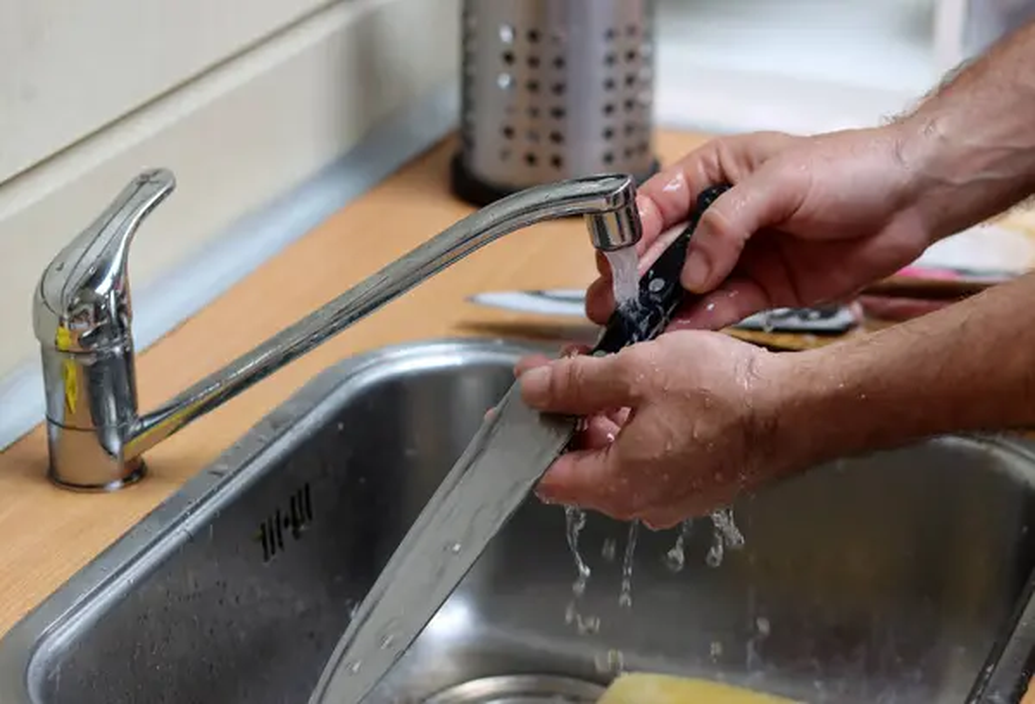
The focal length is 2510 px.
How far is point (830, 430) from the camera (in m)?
1.01
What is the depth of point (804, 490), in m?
1.24
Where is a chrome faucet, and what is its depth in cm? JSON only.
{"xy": [106, 320], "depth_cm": 108.4}
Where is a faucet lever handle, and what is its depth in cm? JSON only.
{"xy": [97, 273], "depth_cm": 107.2}
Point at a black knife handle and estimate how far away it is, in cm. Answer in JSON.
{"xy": [656, 290], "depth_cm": 113.5}
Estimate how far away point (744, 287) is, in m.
1.20
